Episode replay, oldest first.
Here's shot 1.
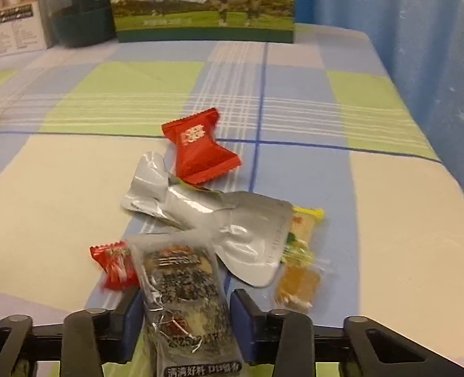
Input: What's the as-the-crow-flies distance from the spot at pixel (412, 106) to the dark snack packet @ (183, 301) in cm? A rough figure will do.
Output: 68cm
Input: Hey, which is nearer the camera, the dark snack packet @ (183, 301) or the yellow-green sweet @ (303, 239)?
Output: The dark snack packet
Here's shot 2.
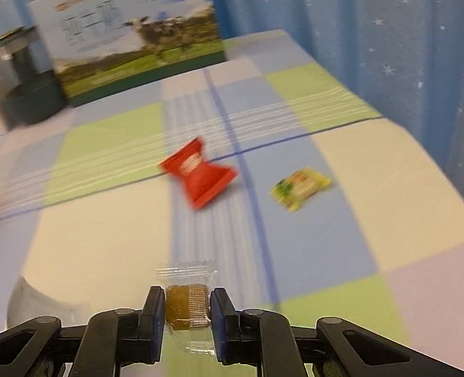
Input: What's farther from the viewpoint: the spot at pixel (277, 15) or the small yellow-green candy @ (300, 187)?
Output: The spot at pixel (277, 15)
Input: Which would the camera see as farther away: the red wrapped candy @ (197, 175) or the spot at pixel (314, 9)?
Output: The spot at pixel (314, 9)
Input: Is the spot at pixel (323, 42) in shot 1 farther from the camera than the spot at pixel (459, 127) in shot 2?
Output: No
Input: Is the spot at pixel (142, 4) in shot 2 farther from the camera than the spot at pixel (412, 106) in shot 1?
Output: No
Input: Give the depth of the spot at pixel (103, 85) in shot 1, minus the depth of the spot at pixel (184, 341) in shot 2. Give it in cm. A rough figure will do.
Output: 26cm
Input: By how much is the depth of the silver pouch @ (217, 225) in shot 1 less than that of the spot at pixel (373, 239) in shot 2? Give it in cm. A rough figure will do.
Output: 5cm
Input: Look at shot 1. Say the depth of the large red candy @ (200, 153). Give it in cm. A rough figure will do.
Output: 25cm
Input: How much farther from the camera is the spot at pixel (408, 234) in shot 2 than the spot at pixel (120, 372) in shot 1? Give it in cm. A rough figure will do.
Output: 9cm
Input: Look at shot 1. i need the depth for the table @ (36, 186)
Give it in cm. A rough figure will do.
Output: 26cm
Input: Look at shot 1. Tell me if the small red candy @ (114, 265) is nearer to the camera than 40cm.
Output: Yes
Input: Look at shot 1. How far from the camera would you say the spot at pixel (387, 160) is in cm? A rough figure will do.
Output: 28cm
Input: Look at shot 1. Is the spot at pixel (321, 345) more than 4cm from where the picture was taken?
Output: Yes
